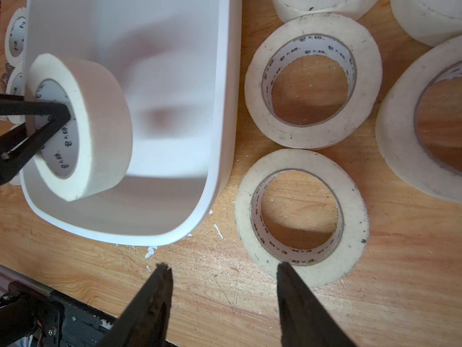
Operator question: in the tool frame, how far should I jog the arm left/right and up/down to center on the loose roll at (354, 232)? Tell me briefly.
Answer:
Move the gripper 4.2 inches right and 1.6 inches down.
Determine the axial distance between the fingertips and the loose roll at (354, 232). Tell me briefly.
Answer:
2.6 inches more.
